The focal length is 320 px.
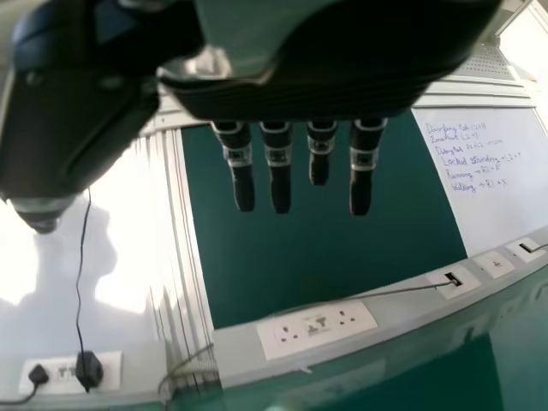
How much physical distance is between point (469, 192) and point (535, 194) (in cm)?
32.6

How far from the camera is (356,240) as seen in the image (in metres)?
0.73

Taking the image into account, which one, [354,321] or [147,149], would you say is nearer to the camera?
[354,321]

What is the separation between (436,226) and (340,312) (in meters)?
0.37

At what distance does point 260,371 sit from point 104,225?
440 millimetres

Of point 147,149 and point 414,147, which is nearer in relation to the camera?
point 147,149

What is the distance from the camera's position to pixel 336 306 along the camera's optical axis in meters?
0.62

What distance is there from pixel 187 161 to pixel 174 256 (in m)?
0.22

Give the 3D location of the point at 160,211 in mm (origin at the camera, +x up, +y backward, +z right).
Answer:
(-13, -666, -285)

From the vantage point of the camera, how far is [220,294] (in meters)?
0.64

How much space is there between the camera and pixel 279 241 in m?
0.70

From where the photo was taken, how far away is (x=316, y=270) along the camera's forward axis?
2.270ft

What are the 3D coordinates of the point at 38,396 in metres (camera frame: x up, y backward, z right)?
(-0.341, -0.397, -0.453)

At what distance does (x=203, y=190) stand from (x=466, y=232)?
0.69 m

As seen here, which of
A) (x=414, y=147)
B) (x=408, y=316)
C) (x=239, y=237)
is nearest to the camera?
(x=408, y=316)

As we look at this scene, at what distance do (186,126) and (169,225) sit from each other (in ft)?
0.81

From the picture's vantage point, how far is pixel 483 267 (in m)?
0.70

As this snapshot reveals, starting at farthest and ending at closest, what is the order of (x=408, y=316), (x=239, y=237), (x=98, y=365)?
1. (x=239, y=237)
2. (x=408, y=316)
3. (x=98, y=365)

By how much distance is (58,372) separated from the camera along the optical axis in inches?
17.92

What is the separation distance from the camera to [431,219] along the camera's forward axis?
79.1 cm

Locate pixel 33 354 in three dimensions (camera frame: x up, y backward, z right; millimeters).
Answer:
(-310, -492, -536)

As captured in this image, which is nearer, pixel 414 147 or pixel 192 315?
pixel 192 315

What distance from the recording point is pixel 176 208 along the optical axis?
0.68 m
